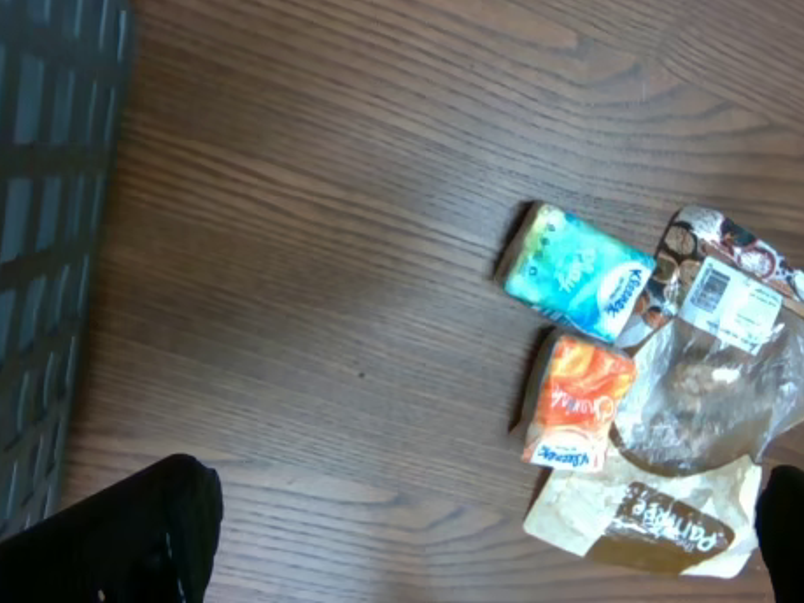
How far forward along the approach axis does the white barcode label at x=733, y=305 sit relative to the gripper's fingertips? approx. 21.8 centimeters
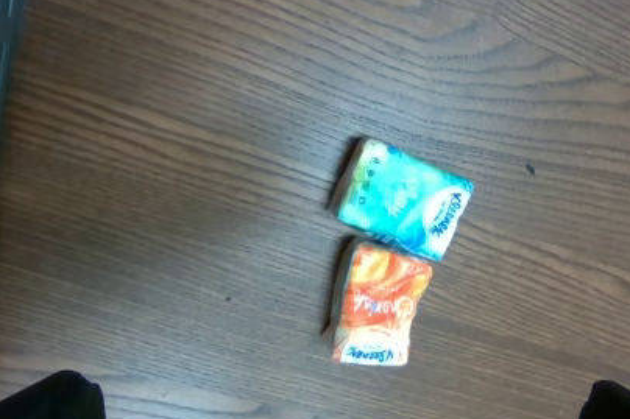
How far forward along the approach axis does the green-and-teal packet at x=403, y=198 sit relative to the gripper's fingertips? approx. 20.7 centimeters
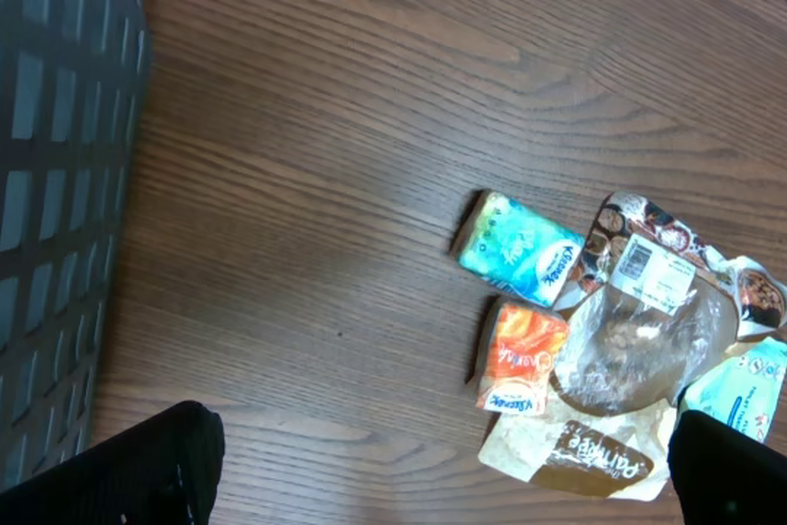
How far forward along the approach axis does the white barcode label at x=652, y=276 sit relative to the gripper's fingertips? approx. 21.8 centimeters
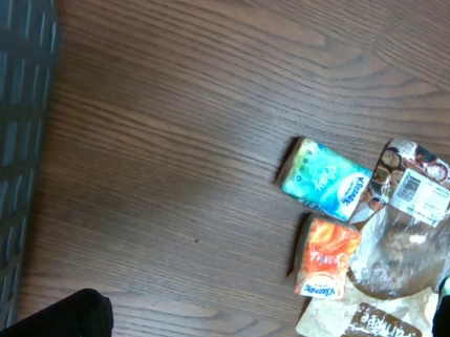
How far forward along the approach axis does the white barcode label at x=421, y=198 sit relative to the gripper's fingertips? approx. 21.8 centimeters
